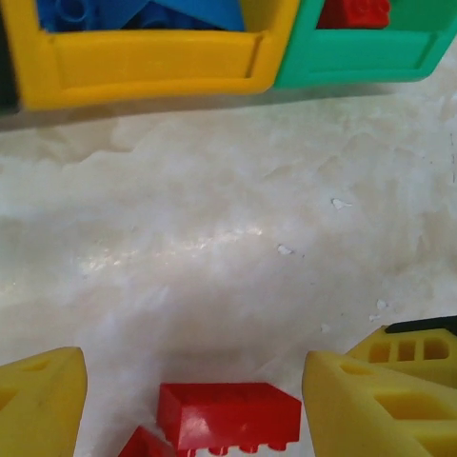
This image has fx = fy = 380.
**Say the green container near (x=404, y=51) is blown leftward. Does it drift toward the edge or the middle of the image?**
the middle

**Which side of the image is free of the green container near (x=404, y=51), left or right?**
left

